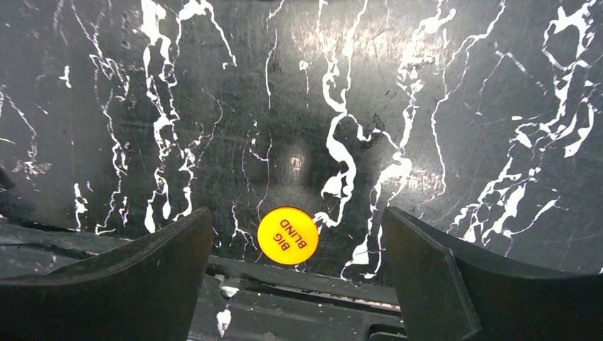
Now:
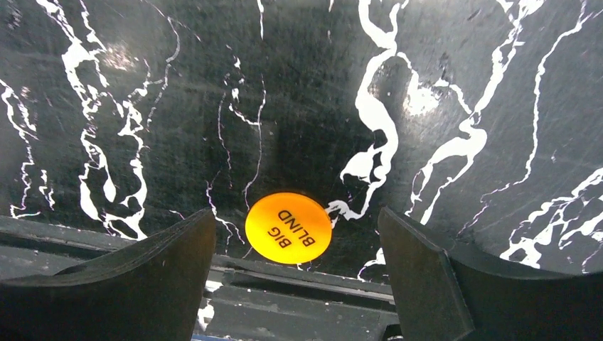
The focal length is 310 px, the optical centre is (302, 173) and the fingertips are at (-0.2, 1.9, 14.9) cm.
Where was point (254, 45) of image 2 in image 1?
[265, 113]
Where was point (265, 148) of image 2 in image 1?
[271, 176]
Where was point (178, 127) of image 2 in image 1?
[217, 164]
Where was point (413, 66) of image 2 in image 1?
[358, 121]
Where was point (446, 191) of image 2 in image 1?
[393, 202]
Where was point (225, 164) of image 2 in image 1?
[245, 188]
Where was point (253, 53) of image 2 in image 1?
[264, 117]
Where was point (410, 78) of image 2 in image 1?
[357, 128]
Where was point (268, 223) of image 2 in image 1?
[274, 231]
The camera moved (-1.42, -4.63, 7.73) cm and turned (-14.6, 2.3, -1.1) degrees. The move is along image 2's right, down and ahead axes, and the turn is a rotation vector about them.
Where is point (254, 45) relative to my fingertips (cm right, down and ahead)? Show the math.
Match in image 1: (265, 113)
Lens distortion: small
Corrected for the turn = (265, 113) rotated by (14.6, -2.3, 1.1) degrees = (250, 23)
Shift in y = 23 - 45 = -22 px
Pixels from centre = 23 - 173 = -150 px
Depth = (focal length * move down - pixels from centre * move ahead) / shift = (310 * (-4.63) - (-150) * 7.73) / (-22) = (-1435.3 - (-1159.5)) / (-22) = -275.8 / (-22) = 12.5 cm
Right of the camera = (x - centre x) * depth / focal length = (254 - 302) * 12.5 / 310 = -1.9 cm
Down from the camera = (y - centre y) * depth / focal length = (45 - 173) * 12.5 / 310 = -5.2 cm
Offset = (right, down, depth) - fingertips = (-1.9, -5.2, 12.5) - (-0.2, 1.9, 14.9) = (-1.7, -7.1, -2.4) cm
Between the fingers? no
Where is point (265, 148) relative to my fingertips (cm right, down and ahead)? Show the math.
Match in image 1: (271, 176)
Lens distortion: small
Corrected for the turn = (271, 176) rotated by (14.6, -2.3, 1.1) degrees = (258, 95)
Shift in y = 95 - 148 = -53 px
Pixels from centre = 95 - 173 = -78 px
Depth = (focal length * move down - pixels from centre * move ahead) / shift = (310 * (-4.63) - (-78) * 7.73) / (-53) = (-1435.3 - (-602.94)) / (-53) = -832.36 / (-53) = 15.7 cm
Right of the camera = (x - centre x) * depth / focal length = (265 - 302) * 15.7 / 310 = -1.9 cm
Down from the camera = (y - centre y) * depth / focal length = (148 - 173) * 15.7 / 310 = -1.3 cm
Offset = (right, down, depth) - fingertips = (-1.9, -1.3, 15.7) - (-0.2, 1.9, 14.9) = (-1.7, -3.2, 0.8) cm
Between the fingers? no
